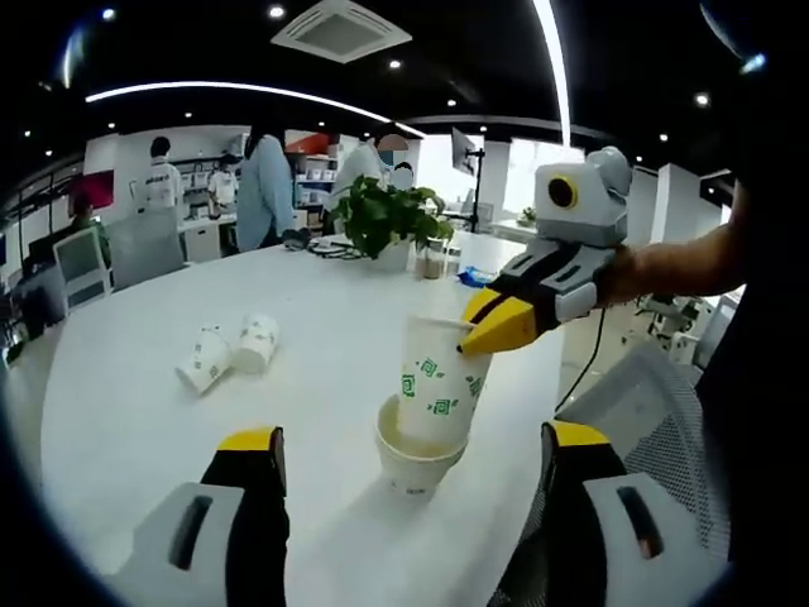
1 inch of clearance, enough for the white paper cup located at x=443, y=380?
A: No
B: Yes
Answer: A
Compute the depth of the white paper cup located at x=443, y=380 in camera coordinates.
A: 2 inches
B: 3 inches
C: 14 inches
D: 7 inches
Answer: D
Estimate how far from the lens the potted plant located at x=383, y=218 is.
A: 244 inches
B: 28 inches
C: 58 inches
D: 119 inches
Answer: B
